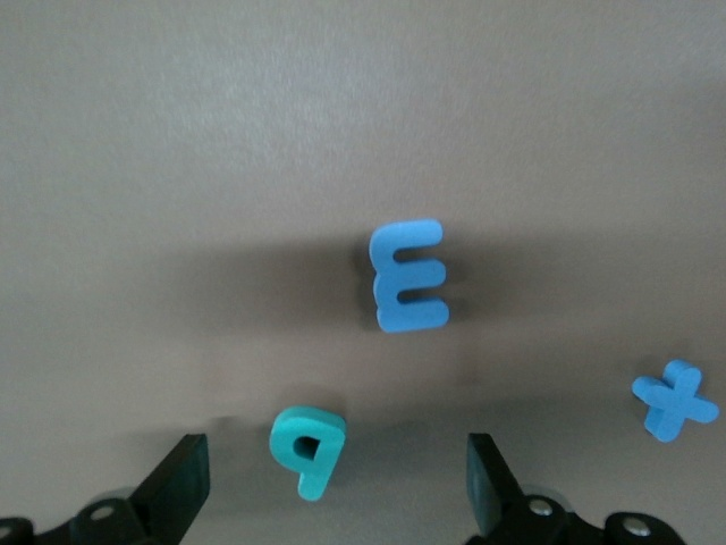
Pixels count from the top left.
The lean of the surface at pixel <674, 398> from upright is 83°.
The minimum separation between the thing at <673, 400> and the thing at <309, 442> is 10.7 cm.
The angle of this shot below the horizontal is 79°.
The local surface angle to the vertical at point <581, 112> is 90°.
